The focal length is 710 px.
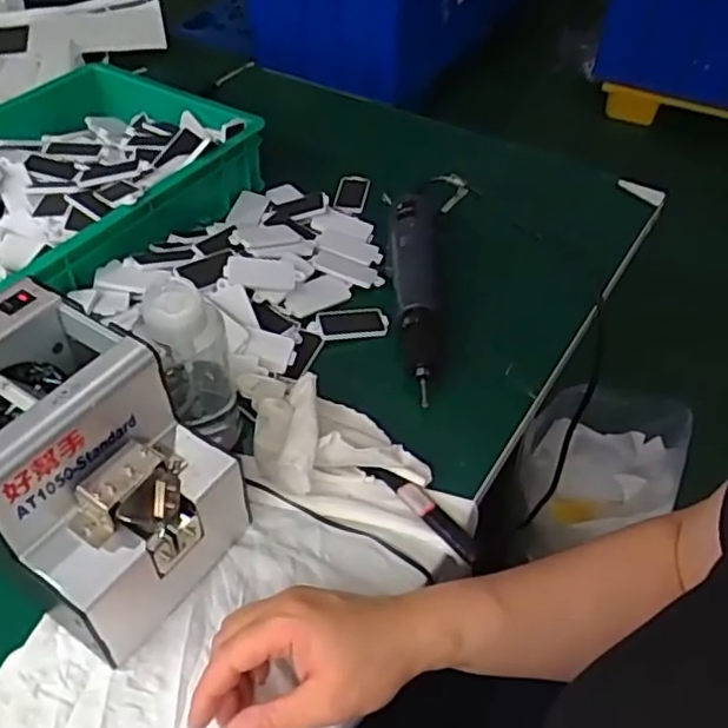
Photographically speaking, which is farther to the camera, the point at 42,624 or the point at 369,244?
the point at 369,244

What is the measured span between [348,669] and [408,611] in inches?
1.90

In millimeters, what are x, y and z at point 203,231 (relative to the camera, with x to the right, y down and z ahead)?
(-155, -128, 687)

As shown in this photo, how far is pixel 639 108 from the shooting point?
2290 mm

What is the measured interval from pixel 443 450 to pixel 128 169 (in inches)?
15.88

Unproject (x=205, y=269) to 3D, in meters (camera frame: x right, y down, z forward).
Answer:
(-0.139, -0.083, 0.626)

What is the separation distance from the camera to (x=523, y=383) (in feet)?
1.95

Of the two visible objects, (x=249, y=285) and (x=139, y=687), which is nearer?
(x=139, y=687)

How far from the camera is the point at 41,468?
38.3 cm

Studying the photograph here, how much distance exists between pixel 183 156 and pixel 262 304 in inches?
7.40

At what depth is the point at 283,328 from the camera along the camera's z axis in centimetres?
62.7

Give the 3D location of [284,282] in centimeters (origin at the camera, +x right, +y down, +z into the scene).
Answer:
(-7.2, -7.4, 64.2)

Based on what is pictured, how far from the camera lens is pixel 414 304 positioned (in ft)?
1.99

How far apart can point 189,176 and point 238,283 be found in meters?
0.13

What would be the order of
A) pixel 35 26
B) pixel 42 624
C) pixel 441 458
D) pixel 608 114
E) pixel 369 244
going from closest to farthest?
pixel 42 624 → pixel 441 458 → pixel 369 244 → pixel 35 26 → pixel 608 114

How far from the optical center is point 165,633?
447 mm

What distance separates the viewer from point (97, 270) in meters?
0.63

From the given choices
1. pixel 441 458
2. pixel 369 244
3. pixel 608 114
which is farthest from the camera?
pixel 608 114

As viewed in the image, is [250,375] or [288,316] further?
[288,316]

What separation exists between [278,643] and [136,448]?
0.453 feet

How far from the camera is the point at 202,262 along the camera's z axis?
0.63m

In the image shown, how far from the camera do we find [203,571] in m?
0.47

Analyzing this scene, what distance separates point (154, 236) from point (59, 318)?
0.772 ft
